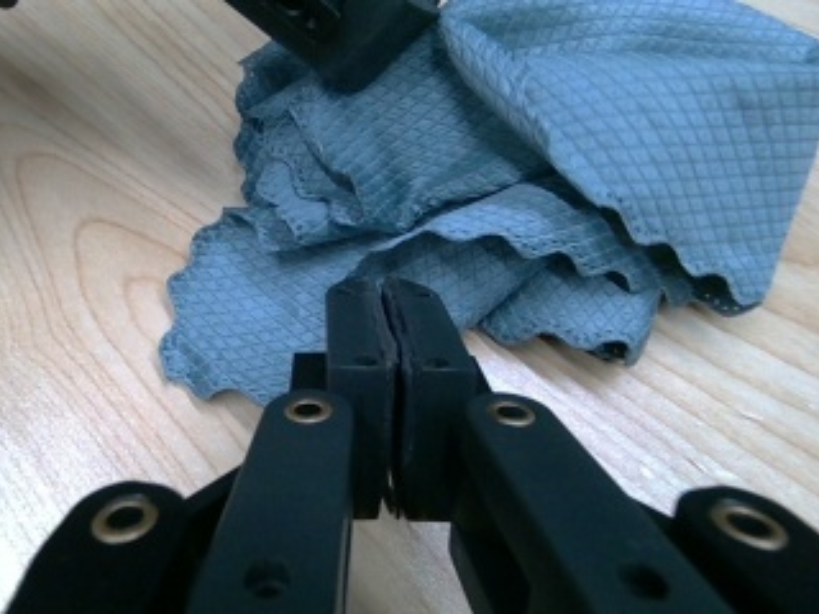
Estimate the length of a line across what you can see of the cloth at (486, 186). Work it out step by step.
Real size ≈ 12.0 cm
Opposite edges: (224, 214), (815, 153)
Size in the image = √((815 − 224)² + (214 − 153)²) = 594 px
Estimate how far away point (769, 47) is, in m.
0.11
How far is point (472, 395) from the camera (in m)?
0.07
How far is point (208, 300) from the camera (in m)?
0.12
